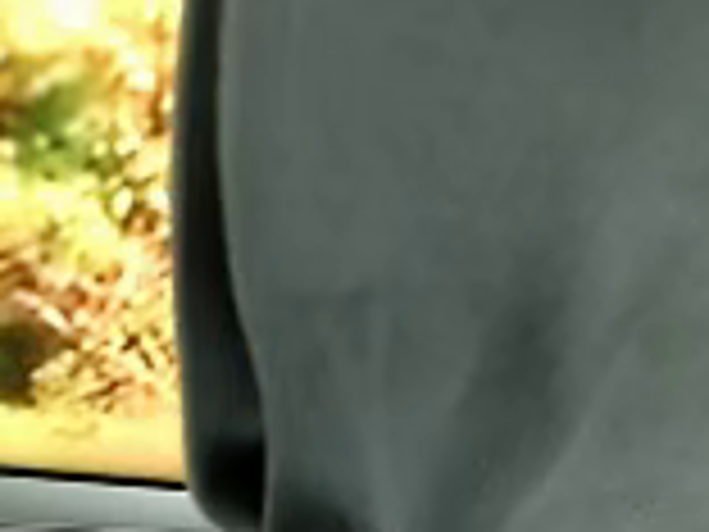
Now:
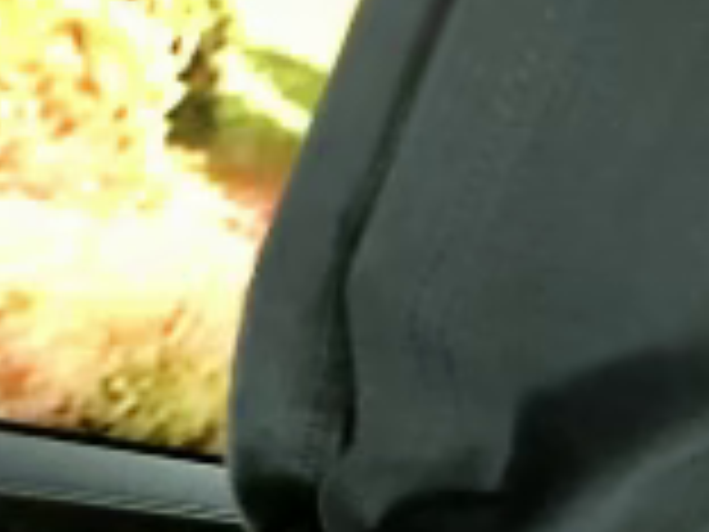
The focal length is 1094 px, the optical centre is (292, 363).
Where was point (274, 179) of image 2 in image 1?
moved
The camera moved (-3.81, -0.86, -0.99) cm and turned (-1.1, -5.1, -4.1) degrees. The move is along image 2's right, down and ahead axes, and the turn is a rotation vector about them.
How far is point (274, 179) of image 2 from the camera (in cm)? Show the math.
Same point in image 1: it moved, so can't triangulate
Depth by eye: about 15.5 cm
